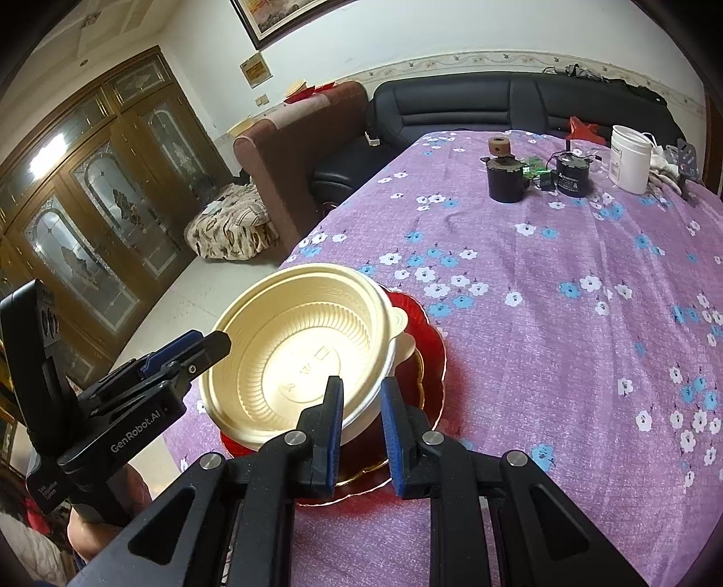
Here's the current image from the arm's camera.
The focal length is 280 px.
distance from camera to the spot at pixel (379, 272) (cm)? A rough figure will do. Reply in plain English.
From where the picture was taken, the spot at pixel (379, 272) is about 34 cm away.
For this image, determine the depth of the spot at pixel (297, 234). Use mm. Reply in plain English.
The spot at pixel (297, 234) has a depth from the camera of 1488 mm.
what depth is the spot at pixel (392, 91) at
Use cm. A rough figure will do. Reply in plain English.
From where the picture was taken, the spot at pixel (392, 91) is about 124 cm away.
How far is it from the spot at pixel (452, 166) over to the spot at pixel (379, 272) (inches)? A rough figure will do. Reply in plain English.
distance from the spot at pixel (452, 166) to the spot at pixel (379, 272) is roughly 12 in
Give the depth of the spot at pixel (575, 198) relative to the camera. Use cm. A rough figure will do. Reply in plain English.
The z-distance from the camera to the spot at pixel (575, 198) is 31 cm.
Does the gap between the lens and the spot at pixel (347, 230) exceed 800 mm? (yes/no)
no
